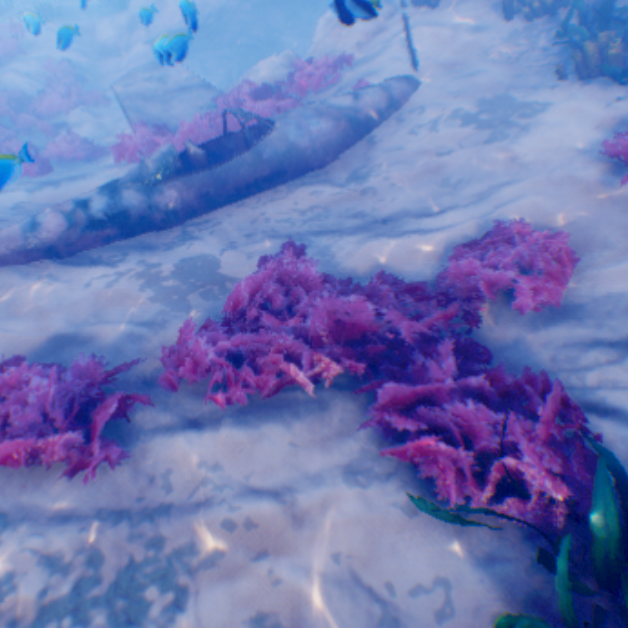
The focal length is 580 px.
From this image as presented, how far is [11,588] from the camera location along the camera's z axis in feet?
13.2

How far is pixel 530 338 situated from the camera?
555 cm

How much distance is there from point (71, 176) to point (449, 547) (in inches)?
379

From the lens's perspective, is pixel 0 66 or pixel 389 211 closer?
pixel 389 211

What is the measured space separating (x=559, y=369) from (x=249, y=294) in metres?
2.84

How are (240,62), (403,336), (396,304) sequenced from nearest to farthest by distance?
(403,336) → (396,304) → (240,62)

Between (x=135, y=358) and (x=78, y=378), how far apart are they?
0.56 meters

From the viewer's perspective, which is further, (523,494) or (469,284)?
(469,284)

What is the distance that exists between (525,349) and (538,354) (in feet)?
0.38

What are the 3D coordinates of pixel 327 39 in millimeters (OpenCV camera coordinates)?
(254, -6050, 12507)

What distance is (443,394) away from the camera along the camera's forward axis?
473cm

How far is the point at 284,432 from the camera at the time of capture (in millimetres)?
5056

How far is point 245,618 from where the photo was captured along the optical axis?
400 centimetres

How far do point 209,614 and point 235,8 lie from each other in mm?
21558

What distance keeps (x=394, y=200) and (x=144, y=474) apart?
4.89 m

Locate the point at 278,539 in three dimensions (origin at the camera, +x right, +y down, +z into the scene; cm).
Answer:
(-29, 164, 438)

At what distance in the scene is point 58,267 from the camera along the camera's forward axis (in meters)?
7.14

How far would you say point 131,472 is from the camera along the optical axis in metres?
4.73

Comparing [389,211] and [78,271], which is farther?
[389,211]

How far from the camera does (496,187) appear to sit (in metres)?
7.43

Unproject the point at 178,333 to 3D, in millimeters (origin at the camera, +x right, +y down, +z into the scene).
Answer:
(-1284, 170, 5333)

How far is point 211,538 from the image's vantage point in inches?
172

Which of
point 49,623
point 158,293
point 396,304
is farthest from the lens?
point 158,293
